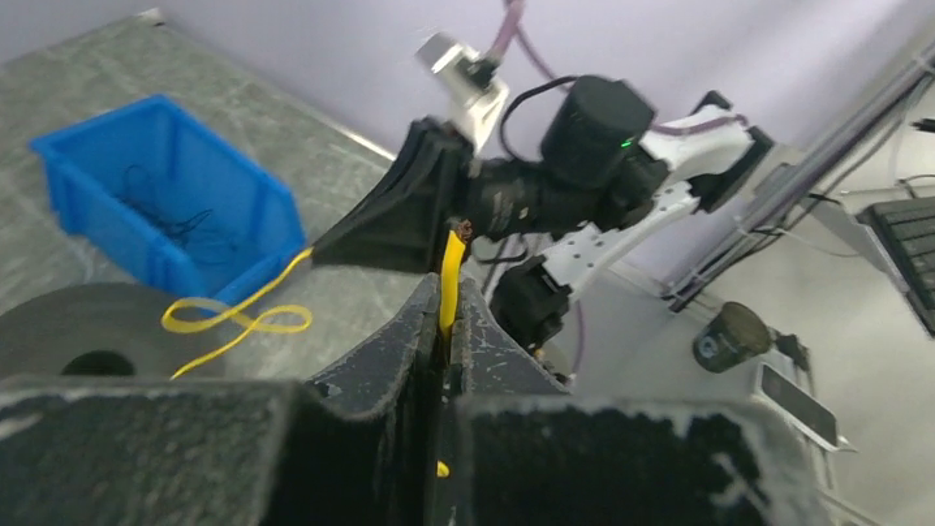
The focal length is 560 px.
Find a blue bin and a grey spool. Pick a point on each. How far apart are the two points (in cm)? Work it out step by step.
Blue bin: pixel (186, 214), depth ~ 68.5 cm
Grey spool: pixel (83, 331), depth ~ 49.0 cm
Difference in the image plane ~ 10.5 cm
Depth difference = 68.5 - 49.0 = 19.5 cm
Distance = sqrt(difference in the image plane**2 + depth difference**2) = sqrt(10.5**2 + 19.5**2) = 22.1 cm
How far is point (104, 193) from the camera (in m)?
0.535
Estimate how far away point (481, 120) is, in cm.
37.1
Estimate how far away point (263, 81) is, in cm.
92.3
